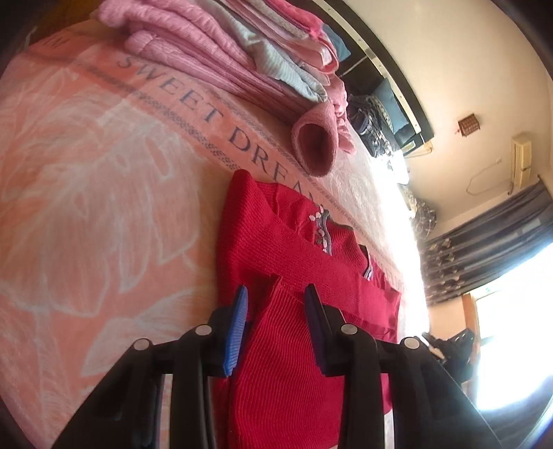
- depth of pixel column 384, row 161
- 1.220 metres
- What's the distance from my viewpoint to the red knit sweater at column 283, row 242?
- 0.243 metres
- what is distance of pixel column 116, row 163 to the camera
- 0.135 metres
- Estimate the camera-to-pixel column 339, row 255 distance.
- 0.341 metres
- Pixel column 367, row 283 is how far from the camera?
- 0.352 metres
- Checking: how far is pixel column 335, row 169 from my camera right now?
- 0.494 metres
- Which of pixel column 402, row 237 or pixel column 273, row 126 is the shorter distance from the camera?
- pixel column 273, row 126
